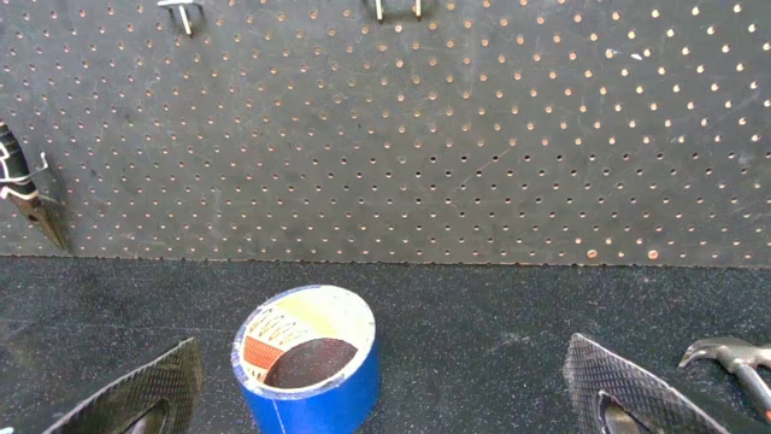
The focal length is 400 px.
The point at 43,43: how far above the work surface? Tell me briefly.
The point at 43,43 is 21.0 cm above the work surface.

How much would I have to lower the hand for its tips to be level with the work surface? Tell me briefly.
The fingertips are 15.5 cm off the work surface.

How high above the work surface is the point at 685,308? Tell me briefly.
Measured up from the work surface, the point at 685,308 is at 0.0 cm.

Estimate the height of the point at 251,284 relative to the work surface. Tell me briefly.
The point at 251,284 is 0.0 cm above the work surface.

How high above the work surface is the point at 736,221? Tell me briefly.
Relative to the work surface, the height of the point at 736,221 is 4.6 cm.

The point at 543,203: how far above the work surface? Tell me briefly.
Measured up from the work surface, the point at 543,203 is at 6.3 cm.

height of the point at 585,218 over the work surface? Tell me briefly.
The point at 585,218 is 4.8 cm above the work surface.

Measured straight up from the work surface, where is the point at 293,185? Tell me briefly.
The point at 293,185 is 8.1 cm above the work surface.

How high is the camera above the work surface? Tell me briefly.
The camera is 23.1 cm above the work surface.

